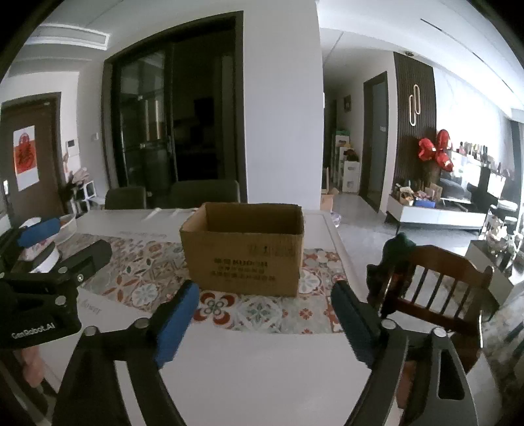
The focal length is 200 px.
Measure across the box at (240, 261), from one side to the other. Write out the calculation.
True span ~ 20.5 cm
Edges: (239, 293), (243, 204)
Span in the image = sqrt((243 - 239)**2 + (293 - 204)**2) = 89 px
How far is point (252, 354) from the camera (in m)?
0.282
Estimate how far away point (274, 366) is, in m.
0.261
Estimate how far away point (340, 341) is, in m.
0.293
